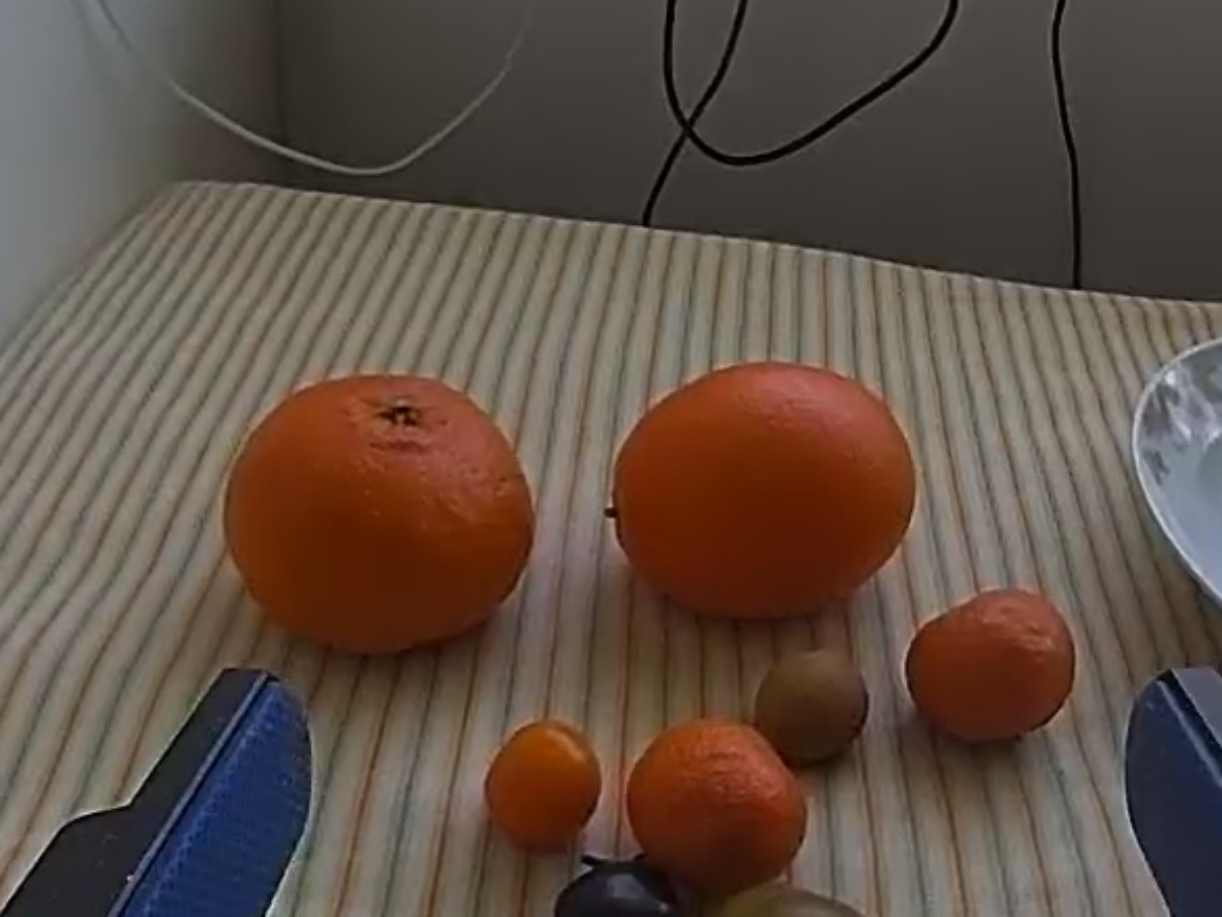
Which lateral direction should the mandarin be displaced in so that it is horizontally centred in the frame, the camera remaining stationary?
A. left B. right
A
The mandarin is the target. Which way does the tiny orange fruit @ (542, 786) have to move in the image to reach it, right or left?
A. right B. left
A
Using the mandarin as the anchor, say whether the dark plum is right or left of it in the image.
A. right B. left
B
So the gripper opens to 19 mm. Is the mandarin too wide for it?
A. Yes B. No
A
